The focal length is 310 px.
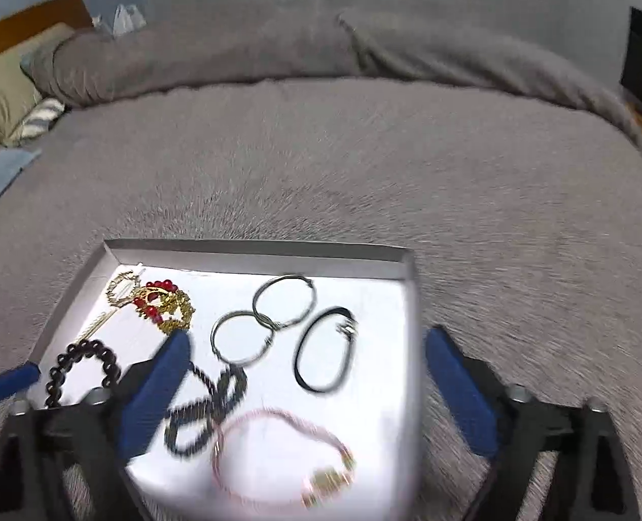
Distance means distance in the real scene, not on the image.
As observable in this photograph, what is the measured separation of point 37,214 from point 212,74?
475 millimetres

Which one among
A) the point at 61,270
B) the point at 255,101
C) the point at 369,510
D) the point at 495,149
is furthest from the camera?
the point at 255,101

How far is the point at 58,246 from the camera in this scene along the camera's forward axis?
301 millimetres

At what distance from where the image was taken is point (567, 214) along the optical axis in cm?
27.0

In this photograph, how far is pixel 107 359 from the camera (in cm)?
19.8

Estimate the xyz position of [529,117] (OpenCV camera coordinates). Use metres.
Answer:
(0.378, -0.248, 0.424)

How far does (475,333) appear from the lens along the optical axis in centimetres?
19.8

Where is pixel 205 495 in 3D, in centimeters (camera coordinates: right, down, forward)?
(-6.7, 14.4, 14.1)

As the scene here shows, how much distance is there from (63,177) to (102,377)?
0.457 meters

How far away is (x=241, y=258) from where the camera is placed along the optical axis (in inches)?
9.55

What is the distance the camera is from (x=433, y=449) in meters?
0.151

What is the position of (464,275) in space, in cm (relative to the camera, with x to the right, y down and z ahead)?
(11.5, 1.3, 23.3)

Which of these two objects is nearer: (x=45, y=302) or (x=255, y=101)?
(x=45, y=302)

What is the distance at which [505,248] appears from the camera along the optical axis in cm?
24.9

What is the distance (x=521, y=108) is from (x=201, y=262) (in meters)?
0.592

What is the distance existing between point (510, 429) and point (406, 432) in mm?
111

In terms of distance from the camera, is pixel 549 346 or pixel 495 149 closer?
pixel 549 346

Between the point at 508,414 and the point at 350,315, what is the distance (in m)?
0.156

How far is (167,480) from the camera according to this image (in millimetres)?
146

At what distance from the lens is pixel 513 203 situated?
0.286m

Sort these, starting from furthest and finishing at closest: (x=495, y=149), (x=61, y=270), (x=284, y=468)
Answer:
(x=495, y=149) > (x=61, y=270) > (x=284, y=468)

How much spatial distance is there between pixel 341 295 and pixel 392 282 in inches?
1.59
